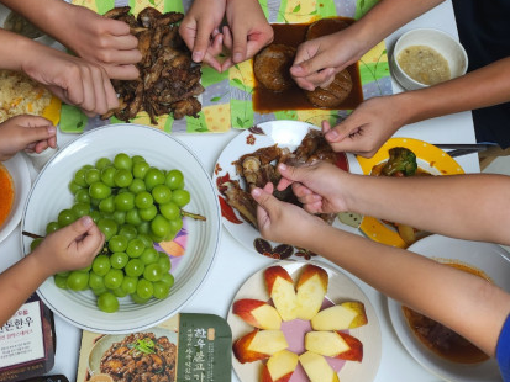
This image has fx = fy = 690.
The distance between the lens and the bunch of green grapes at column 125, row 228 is 88.4 centimeters.
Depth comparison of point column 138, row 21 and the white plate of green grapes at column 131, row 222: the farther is point column 138, row 21.
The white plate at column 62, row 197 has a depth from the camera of 92.3 centimeters.
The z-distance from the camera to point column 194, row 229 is 92.1 centimeters.
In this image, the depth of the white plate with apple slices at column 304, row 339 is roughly 89.8 centimeters.
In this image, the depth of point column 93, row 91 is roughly 95.5 centimeters.
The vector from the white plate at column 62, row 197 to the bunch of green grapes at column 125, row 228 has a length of 10.5 centimeters.
